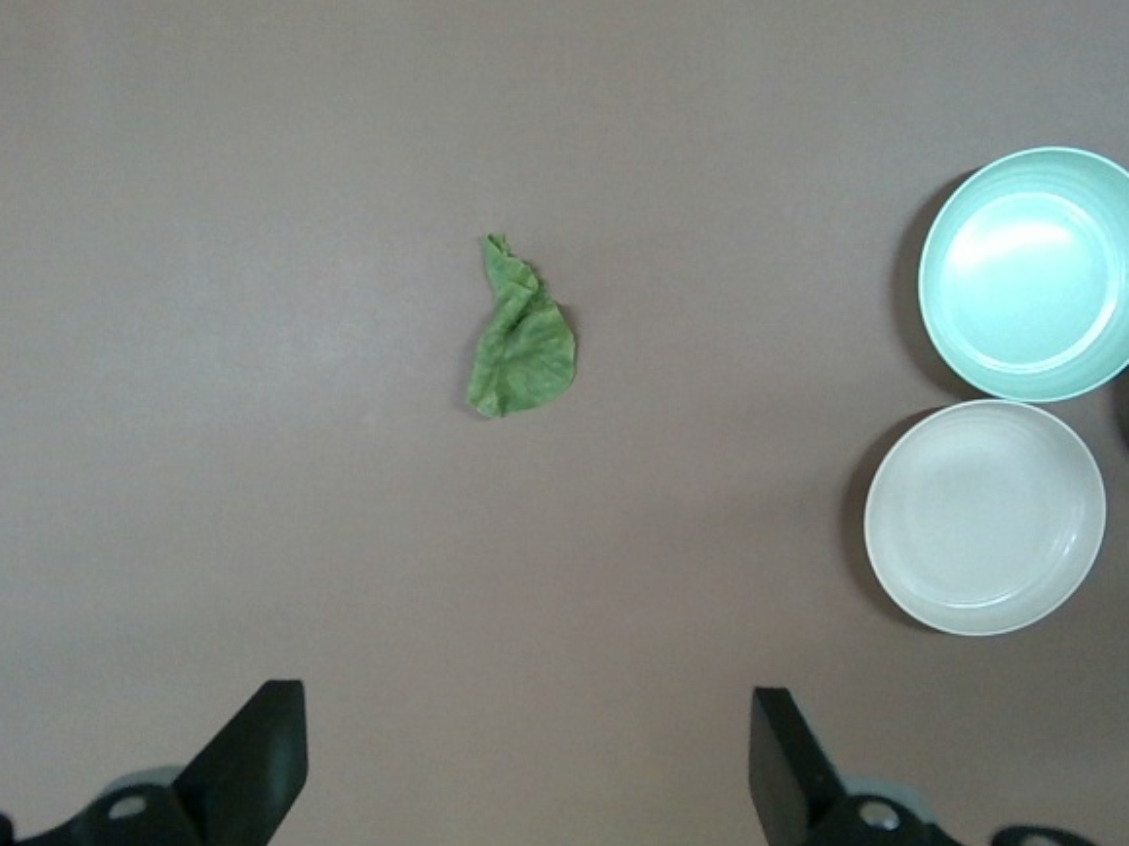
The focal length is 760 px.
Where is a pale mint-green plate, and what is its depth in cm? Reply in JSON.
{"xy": [1046, 254], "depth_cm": 60.5}
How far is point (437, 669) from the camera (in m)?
0.660
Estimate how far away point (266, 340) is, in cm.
62.6
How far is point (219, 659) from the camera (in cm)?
66.1
